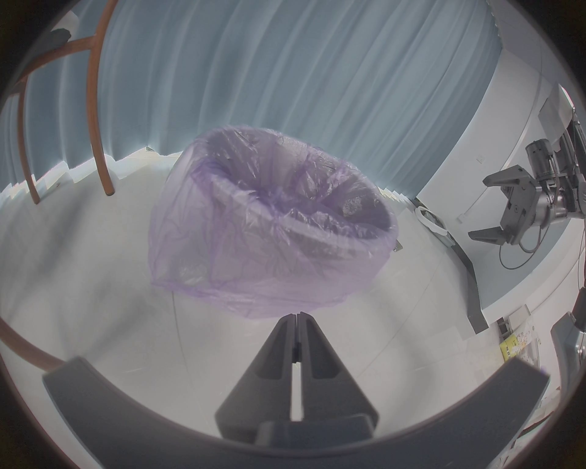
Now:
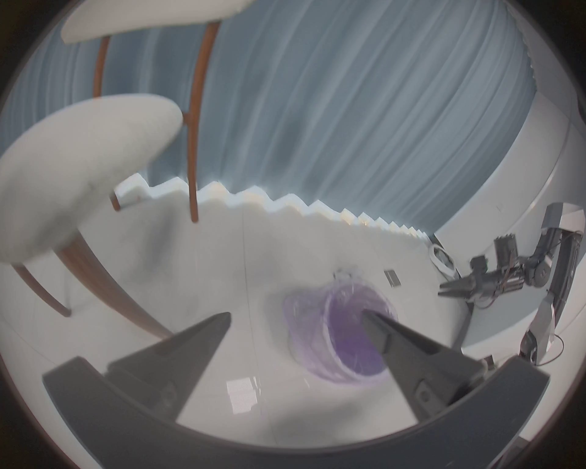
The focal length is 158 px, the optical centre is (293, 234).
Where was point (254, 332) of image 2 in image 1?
[188, 354]
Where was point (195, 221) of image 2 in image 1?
[110, 193]
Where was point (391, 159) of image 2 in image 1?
[364, 97]
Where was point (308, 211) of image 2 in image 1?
hidden
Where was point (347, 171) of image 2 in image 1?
[312, 114]
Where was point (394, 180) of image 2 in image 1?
[371, 125]
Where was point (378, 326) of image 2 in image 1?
on the gripper
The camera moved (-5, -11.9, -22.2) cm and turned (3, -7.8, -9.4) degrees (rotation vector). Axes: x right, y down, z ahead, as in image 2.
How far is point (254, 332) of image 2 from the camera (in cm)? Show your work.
In image 1: (188, 354)
Lens distortion: too large to triangulate
Estimated depth: about 41.2 cm
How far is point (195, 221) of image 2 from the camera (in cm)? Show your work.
In image 1: (110, 193)
Lens distortion: too large to triangulate
Estimated depth: about 55.1 cm
